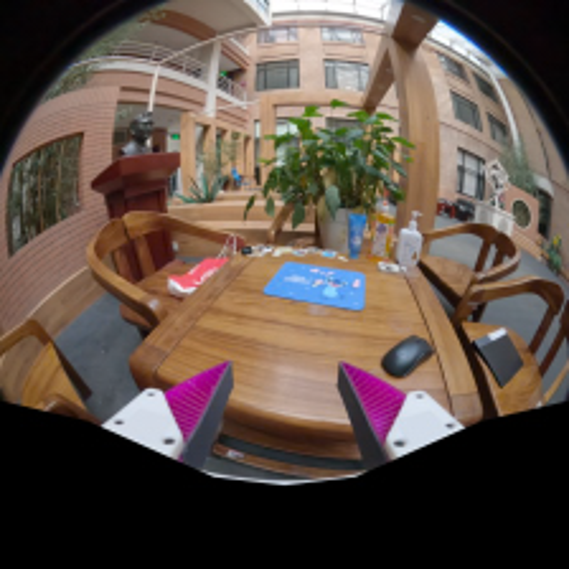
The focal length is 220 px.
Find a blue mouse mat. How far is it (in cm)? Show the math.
Position in the image: (318, 288)
Edge pixels: (274, 278), (364, 292)
Apparent size = sqrt((364 - 274)^2 + (292 - 278)^2) = 91 px
True size ≈ 25.5 cm
Distance = focal length * true size / apparent size = 220 * 25.5 / 91 = 61.6 cm
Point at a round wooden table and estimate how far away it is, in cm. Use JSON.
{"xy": [267, 344], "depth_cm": 41.0}
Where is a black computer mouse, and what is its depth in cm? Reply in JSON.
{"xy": [407, 356], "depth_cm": 33.3}
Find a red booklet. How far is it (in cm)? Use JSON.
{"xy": [194, 275], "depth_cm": 94.7}
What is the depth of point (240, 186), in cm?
616.1
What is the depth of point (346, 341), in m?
0.41
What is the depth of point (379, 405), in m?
0.10
